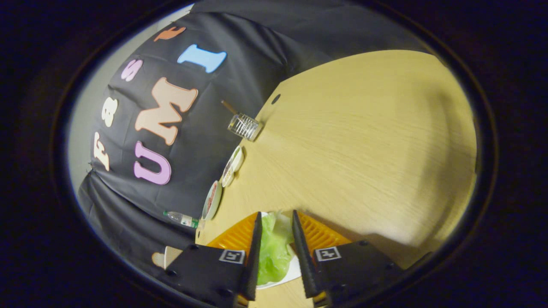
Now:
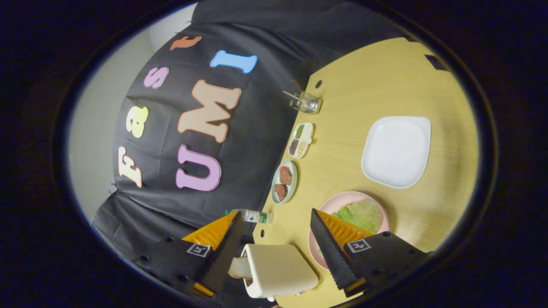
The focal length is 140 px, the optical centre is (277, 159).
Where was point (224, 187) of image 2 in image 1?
[173, 184]
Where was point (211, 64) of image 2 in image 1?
[179, 60]
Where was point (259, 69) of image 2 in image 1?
[224, 69]
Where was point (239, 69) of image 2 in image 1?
[203, 67]
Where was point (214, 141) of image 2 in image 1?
[164, 143]
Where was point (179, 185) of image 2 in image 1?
[136, 175]
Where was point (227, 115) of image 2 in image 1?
[179, 118]
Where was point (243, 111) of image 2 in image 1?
[196, 115]
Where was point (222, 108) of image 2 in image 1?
[175, 110]
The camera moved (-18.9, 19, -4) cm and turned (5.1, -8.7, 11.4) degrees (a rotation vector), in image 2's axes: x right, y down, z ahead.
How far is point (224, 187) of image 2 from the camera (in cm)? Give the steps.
Same point in image 1: (173, 184)
Lens distortion: too large to triangulate
Estimated depth ≈ 85.1 cm
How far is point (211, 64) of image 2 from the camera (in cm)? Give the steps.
Same point in image 1: (179, 60)
Lens distortion: too large to triangulate
Estimated depth ≈ 63.3 cm
